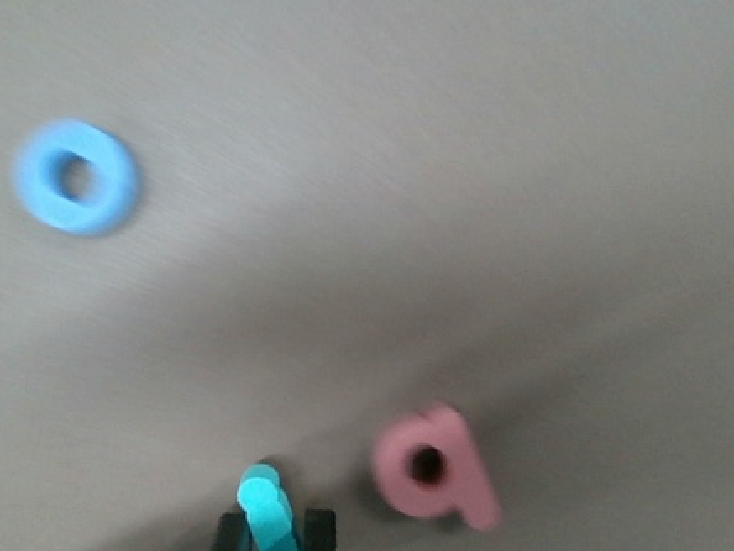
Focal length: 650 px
Measured from the camera, the spot at pixel (212, 220) is 6.2 inches away.
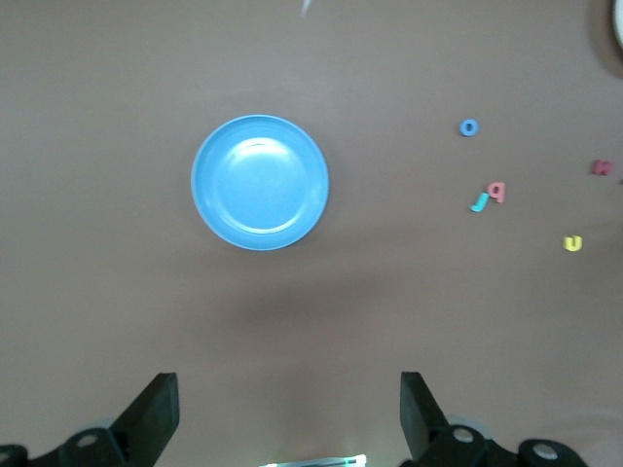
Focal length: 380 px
Measured from the camera, the spot at pixel (157, 353) is 24.5 inches away.
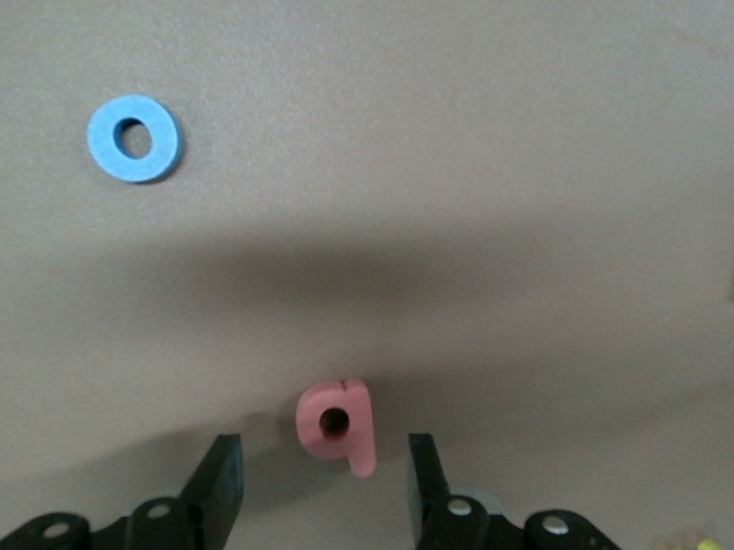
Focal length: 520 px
Measured from the camera, the spot at pixel (328, 147) is 6.5 inches away.
